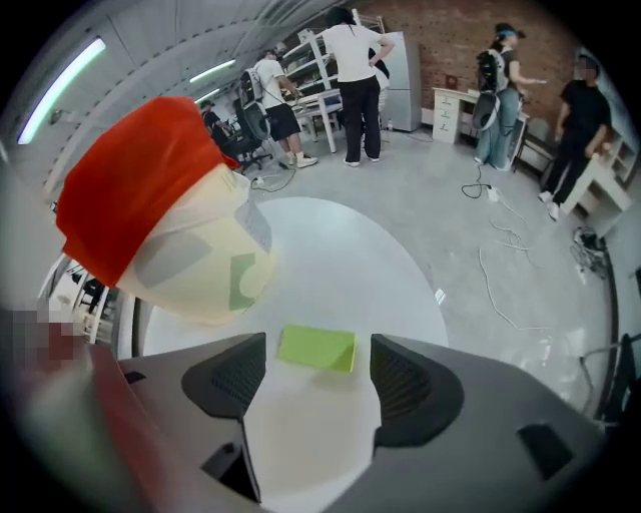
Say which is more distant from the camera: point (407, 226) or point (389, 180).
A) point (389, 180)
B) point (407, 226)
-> A
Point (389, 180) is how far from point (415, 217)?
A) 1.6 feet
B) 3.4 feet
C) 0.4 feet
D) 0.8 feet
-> A
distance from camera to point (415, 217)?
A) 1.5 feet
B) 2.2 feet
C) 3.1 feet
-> C
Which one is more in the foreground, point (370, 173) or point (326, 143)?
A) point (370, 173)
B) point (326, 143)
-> A
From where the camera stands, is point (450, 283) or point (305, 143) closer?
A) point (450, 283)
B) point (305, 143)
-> A
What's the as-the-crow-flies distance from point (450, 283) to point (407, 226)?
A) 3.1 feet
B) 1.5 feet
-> B
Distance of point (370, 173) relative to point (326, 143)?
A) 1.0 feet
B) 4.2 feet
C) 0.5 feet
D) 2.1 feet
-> B
